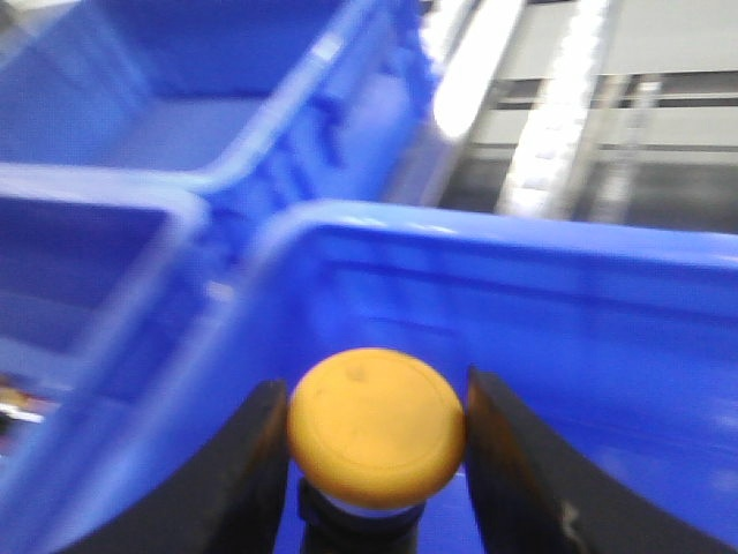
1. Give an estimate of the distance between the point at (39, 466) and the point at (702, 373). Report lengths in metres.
0.26 meters
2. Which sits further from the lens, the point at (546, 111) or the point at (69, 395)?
The point at (546, 111) sits farther back.
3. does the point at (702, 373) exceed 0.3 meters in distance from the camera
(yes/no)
no
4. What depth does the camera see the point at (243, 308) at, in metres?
Maybe 0.23 meters.
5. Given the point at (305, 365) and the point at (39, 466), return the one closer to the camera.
The point at (39, 466) is closer.
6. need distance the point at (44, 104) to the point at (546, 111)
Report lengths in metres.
That's roughly 0.48 meters.
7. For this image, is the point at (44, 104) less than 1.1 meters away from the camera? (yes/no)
yes
